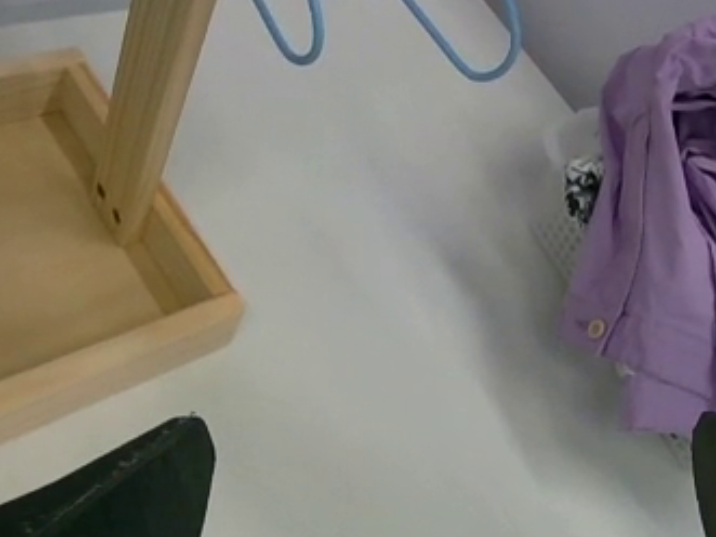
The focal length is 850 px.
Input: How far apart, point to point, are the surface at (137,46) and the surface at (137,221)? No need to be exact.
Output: 139 mm.
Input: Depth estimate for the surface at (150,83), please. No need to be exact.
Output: 496 mm.
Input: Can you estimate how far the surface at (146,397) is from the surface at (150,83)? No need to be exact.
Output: 200 mm.
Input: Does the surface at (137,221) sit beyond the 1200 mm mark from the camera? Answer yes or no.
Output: No.
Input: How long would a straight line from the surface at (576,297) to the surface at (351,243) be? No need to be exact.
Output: 189 mm.
